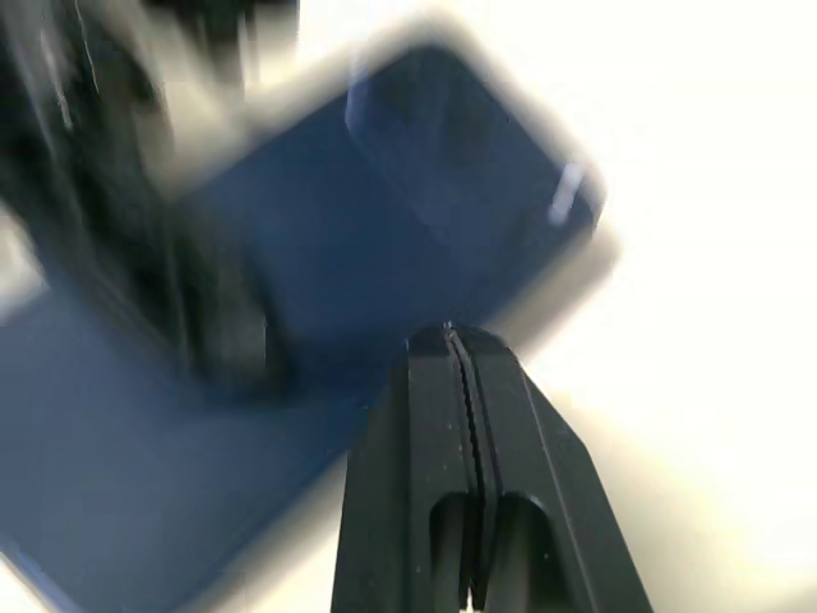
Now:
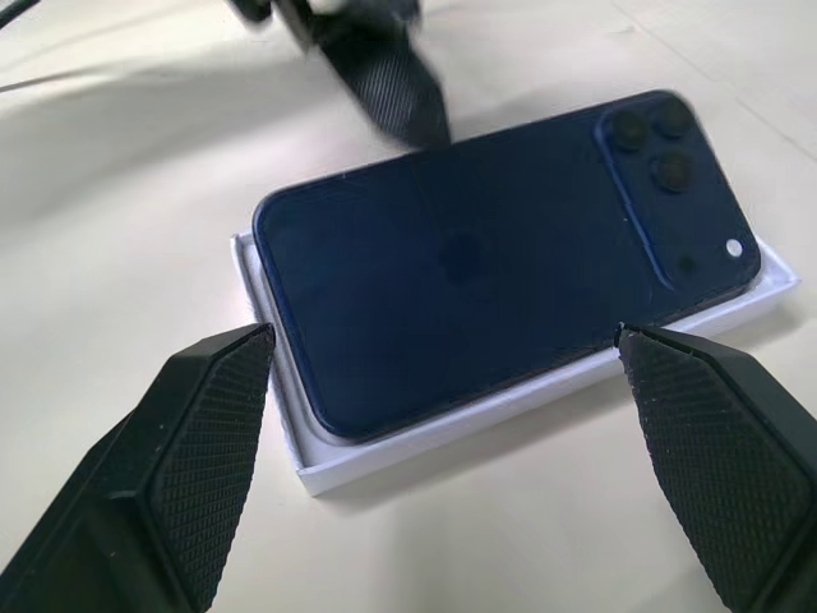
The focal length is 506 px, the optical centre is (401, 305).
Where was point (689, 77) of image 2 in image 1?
out of view
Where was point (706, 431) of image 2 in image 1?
on the gripper
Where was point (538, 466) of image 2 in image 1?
out of view
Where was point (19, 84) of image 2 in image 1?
out of view
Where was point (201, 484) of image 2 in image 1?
on the gripper
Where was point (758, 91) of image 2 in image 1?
out of view
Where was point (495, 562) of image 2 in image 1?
out of view
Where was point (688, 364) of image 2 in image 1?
on the gripper
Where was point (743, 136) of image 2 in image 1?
out of view
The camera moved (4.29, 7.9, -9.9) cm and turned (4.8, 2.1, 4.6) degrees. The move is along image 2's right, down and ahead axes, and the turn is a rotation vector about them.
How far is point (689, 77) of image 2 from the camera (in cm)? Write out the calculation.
In image 1: out of view, so can't triangulate
Depth by eye ≈ 26.1 cm
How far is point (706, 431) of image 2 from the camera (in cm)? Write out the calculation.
In image 1: it moves with the camera, so can't triangulate
Depth by eye ≈ 7.3 cm
